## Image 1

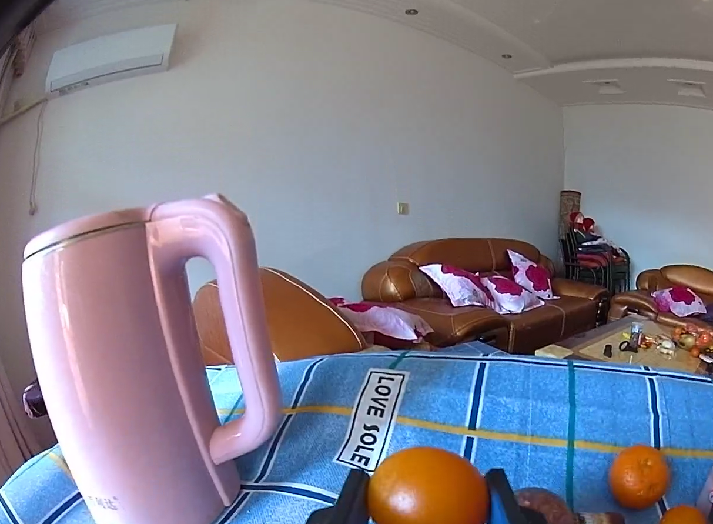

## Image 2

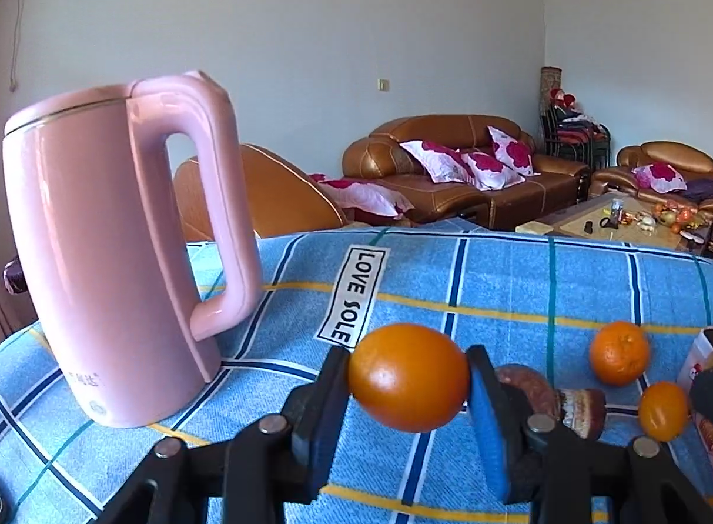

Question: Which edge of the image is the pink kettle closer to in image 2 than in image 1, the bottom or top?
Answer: Top

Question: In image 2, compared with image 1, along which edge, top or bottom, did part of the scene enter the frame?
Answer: Bottom

